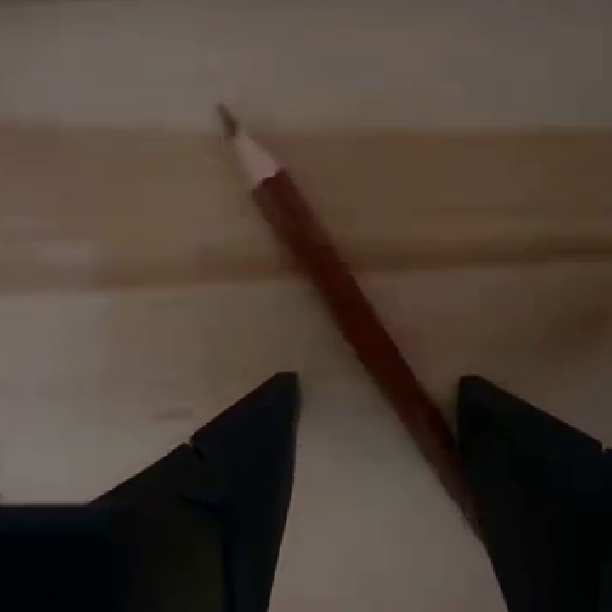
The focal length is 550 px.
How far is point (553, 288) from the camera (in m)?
0.100
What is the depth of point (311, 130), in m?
0.092
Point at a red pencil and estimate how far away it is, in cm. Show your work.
Pixel: (330, 291)
Edges: (219, 105), (464, 491)
Apparent size = √((464 - 219)² + (491 - 105)²) = 457 px
Real size ≈ 8.6 cm
Distance from the camera = focal length × real size / apparent size = 550 × 8.6 / 457 = 10.4 cm
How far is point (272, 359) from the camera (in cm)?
10.3
